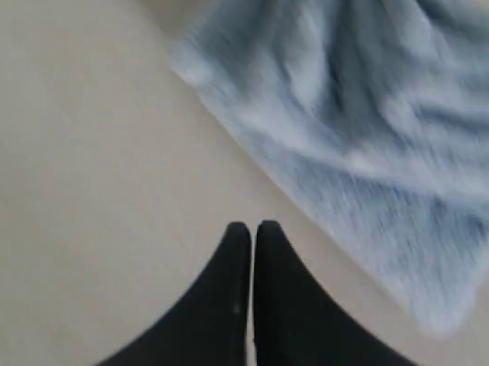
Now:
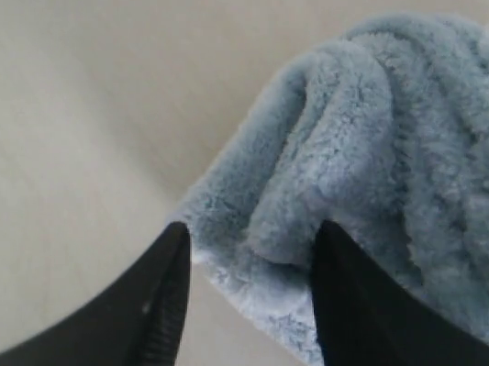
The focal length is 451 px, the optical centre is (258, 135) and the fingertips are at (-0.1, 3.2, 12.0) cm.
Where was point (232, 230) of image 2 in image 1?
[227, 55]
